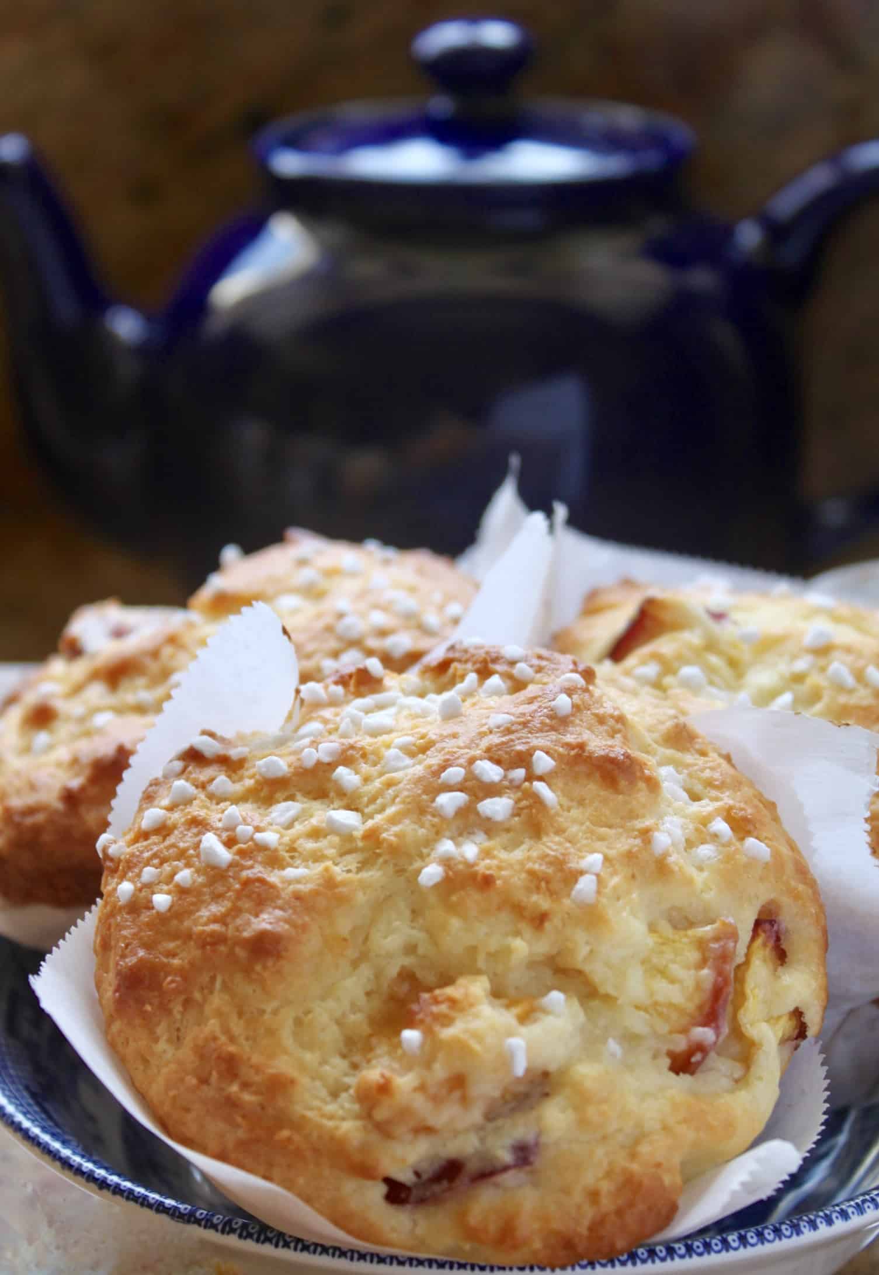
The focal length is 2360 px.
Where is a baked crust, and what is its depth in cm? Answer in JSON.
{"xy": [462, 956], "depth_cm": 29.1}
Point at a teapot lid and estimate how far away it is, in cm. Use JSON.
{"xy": [472, 144], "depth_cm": 50.4}
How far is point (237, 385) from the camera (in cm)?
50.6
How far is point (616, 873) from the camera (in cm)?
29.3
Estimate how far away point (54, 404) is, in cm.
51.2
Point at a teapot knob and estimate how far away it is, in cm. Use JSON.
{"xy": [473, 55], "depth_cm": 49.1}
